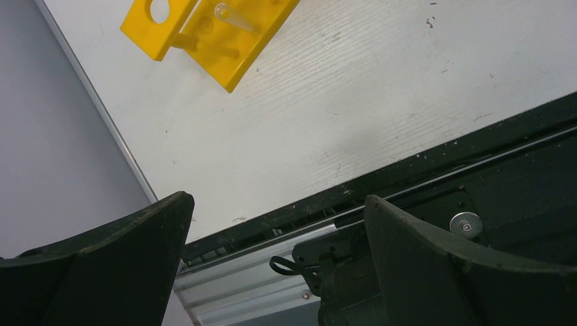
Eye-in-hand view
[request] What's the left-right separation from the fingertips to the metal strip at (x=89, y=88)? A rough figure will do.
[reply] 26 cm left
[request] Distance of the yellow holed rack at (x=227, y=33) from the gripper fingertips? A rough figure will do.
[reply] 22 cm
[request] Project the fingertip-to-metal strip at (x=89, y=88) vector onto the approach axis: how long is it? A rough figure will do.
[reply] 24 cm
